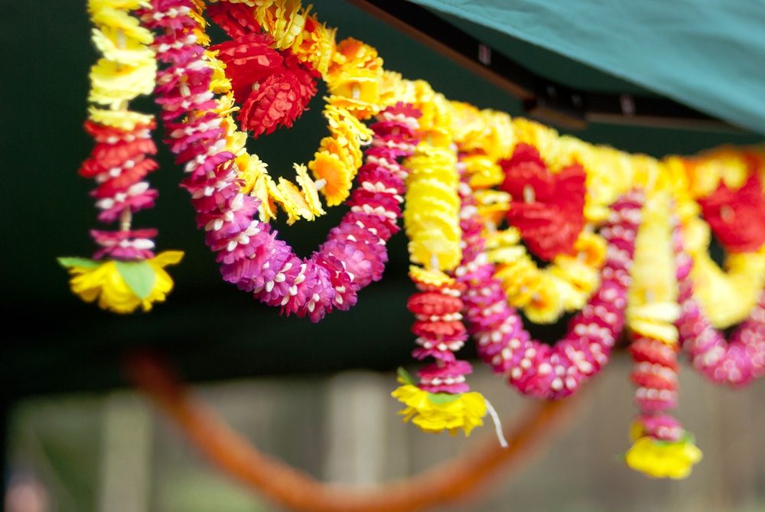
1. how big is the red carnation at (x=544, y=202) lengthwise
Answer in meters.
It measures roughly 0.11 m.
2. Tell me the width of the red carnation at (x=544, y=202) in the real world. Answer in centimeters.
I'd put it at 8 cm.
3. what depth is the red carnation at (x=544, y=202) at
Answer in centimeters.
It's about 132 cm away.
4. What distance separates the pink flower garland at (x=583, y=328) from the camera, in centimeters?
About 135 cm.
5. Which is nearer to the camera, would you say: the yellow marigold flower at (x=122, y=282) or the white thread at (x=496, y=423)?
The yellow marigold flower is in front.
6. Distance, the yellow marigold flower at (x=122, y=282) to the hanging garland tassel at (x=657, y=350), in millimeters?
approx 613 mm
